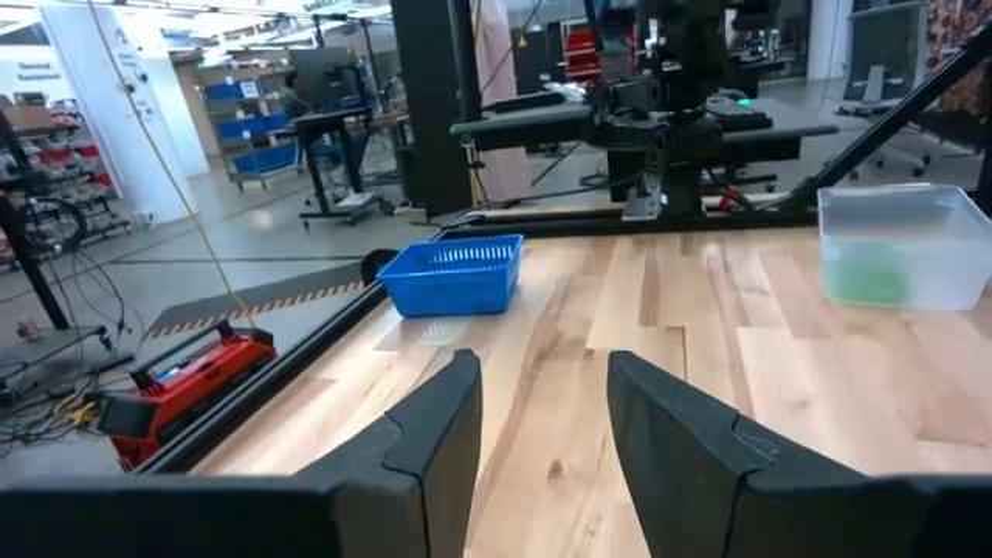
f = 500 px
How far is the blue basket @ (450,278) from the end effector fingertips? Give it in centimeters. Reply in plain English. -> 43.0 centimetres, roughly.
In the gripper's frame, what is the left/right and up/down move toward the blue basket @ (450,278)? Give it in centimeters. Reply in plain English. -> It's 6.5 centimetres to the left and 12.1 centimetres down in the gripper's frame.
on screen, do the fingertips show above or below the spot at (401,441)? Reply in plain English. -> The fingertips appear above the spot at (401,441) in the 2D image.
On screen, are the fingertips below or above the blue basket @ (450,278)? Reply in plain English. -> In the picture, the fingertips are below the blue basket @ (450,278).
